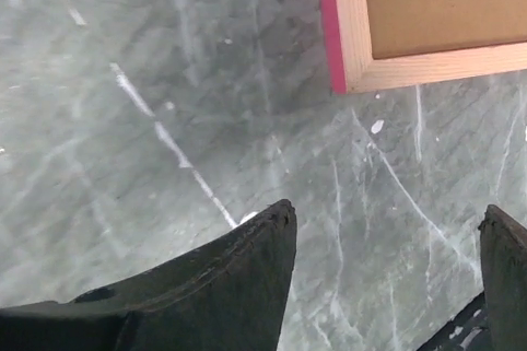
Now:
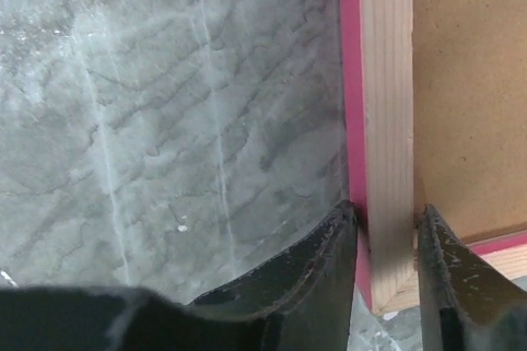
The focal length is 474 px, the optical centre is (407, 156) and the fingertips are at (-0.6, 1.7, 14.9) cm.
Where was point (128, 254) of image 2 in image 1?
[193, 58]
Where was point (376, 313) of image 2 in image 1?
[350, 92]
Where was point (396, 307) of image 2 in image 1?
[367, 88]
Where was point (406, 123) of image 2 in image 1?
out of view
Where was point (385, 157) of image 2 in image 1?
out of view
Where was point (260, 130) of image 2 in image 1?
out of view
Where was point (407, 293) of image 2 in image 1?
[373, 77]
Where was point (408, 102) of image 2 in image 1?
out of view
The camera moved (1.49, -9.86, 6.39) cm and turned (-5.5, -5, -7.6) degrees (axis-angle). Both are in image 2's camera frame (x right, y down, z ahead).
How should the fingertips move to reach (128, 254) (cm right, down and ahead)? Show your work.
In image 1: (193, 58)
Lens distortion: small
Corrected for the turn = (193, 58) rotated by (5.5, 5, 7.6) degrees = (253, -11)
Shift in y = -11 − 254 = -265 px
Pixels from centre = -11 − 156 = -167 px
Depth = (focal length × move down − pixels from centre × move ahead) ÷ shift = (474 × (-9.86) − (-167) × 6.39) ÷ (-265) = (-4673.64 − (-1067.13)) ÷ (-265) = -3606.51 ÷ (-265) = 13.6 cm
Right of the camera = (x − centre x) × depth ÷ focal length = (128 − 407) × 13.6 ÷ 474 = -8.0 cm
Down from the camera = (y − centre y) × depth ÷ focal length = (254 − 156) × 13.6 ÷ 474 = 2.8 cm
Offset = (right, down, depth) − fingertips = (-8.0, 2.8, 13.6) − (-0.6, 1.7, 14.9) = (-7.4, 1.1, -1.3) cm
Would the fingertips close on that exact spot? no
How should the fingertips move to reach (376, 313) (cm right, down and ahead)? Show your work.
In image 1: (350, 92)
Lens distortion: small
Corrected for the turn = (350, 92) rotated by (5.5, 5, 7.6) degrees = (403, 41)
Shift in y = 41 − 313 = -272 px
Pixels from centre = 41 − 156 = -115 px
Depth = (focal length × move down − pixels from centre × move ahead) ÷ shift = (474 × (-9.86) − (-115) × 6.39) ÷ (-272) = (-4673.64 − (-734.85)) ÷ (-272) = -3938.79 ÷ (-272) = 14.5 cm
Right of the camera = (x − centre x) × depth ÷ focal length = (376 − 407) × 14.5 ÷ 474 = -0.9 cm
Down from the camera = (y − centre y) × depth ÷ focal length = (313 − 156) × 14.5 ÷ 474 = 4.8 cm
Offset = (right, down, depth) − fingertips = (-0.9, 4.8, 14.5) − (-0.6, 1.7, 14.9) = (-0.3, 3.1, -0.4) cm
Would the fingertips close on that exact spot? maybe
